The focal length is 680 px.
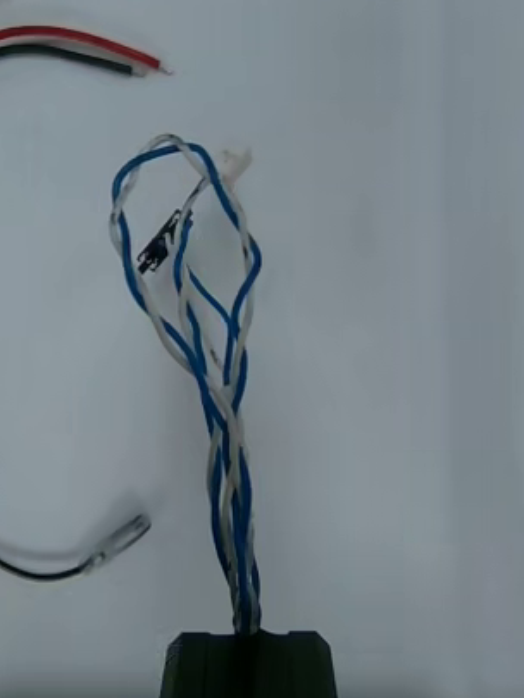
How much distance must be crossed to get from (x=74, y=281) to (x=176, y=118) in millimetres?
44

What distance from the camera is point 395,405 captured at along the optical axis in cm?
16.0

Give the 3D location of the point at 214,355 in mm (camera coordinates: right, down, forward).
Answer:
(-11, 2, 160)

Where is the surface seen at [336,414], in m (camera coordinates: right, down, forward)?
(0.018, 0.015, 0.162)

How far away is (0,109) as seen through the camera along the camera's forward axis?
0.147m

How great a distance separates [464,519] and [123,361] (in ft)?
0.298

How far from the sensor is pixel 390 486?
0.544 ft

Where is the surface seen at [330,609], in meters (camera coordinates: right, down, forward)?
(0.017, 0.067, 0.178)

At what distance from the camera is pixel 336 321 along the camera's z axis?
155 millimetres

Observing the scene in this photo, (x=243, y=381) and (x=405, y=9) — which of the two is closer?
(x=405, y=9)

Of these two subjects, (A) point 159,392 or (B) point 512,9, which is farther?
(A) point 159,392

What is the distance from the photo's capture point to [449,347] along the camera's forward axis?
15.4cm

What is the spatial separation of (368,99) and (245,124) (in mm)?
26

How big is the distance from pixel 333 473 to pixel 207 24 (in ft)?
0.345

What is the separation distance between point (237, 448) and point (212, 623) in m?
0.052

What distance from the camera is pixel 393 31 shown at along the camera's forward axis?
136 millimetres

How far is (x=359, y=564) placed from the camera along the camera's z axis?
0.173m

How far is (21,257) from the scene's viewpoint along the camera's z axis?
157mm

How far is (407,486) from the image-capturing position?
0.543 feet

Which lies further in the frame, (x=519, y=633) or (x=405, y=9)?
(x=519, y=633)

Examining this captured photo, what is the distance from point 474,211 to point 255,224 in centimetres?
4.7
